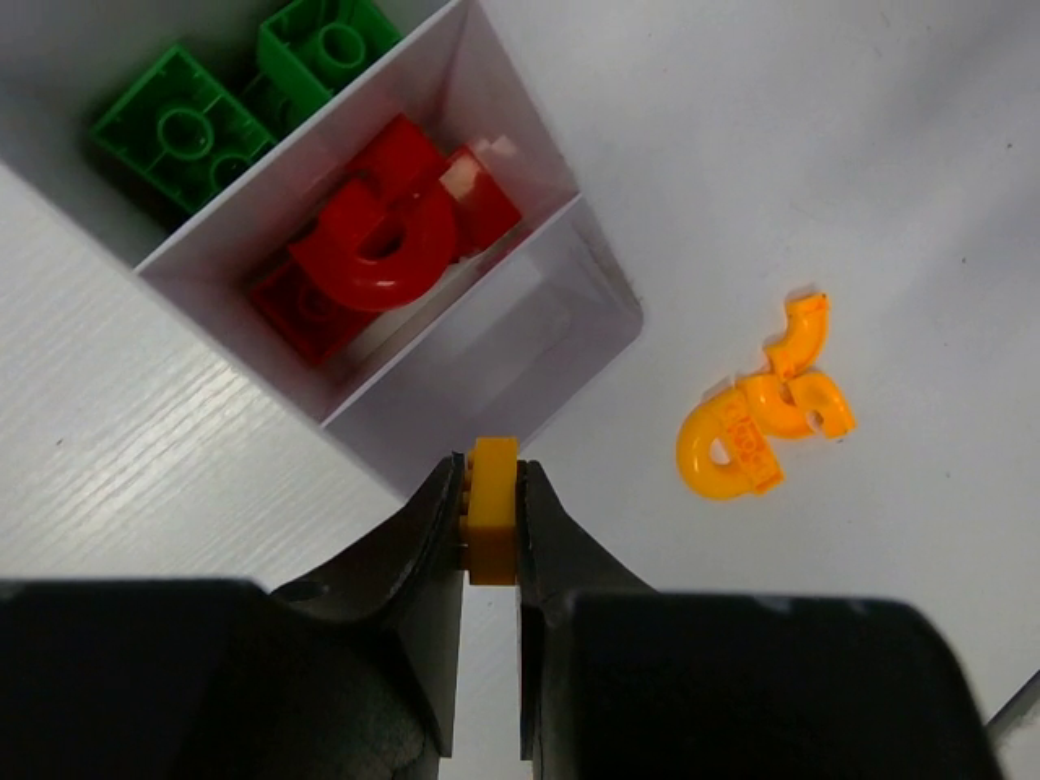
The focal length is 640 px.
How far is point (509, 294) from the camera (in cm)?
25.7
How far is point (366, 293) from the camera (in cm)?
19.6
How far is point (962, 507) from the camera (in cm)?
32.4
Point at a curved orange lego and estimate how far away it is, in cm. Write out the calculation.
Pixel: (800, 348)
Opposite edges: (780, 376), (819, 294)
Apparent size = √((819 − 780)² + (376 − 294)²) = 91 px
Real size ≈ 4.1 cm
Depth = focal length × real size ÷ apparent size = 640 × 4.1 ÷ 91 = 28.8 cm
